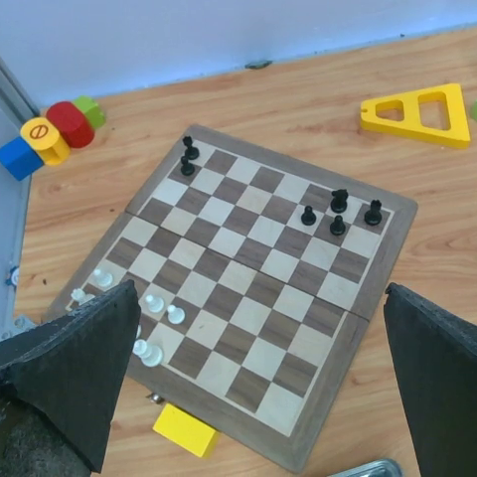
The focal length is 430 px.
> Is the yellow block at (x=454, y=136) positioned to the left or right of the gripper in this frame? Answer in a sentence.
For the yellow block at (x=454, y=136), it's right.
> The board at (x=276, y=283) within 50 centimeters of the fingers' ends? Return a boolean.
True
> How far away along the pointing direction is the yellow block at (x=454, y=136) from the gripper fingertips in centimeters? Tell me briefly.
32.9 centimeters ahead.
